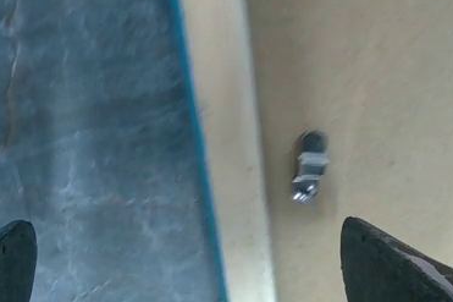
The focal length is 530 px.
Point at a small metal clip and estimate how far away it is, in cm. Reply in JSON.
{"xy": [311, 146], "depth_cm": 15.6}
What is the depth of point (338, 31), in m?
0.143
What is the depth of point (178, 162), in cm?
15.4
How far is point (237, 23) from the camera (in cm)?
13.8
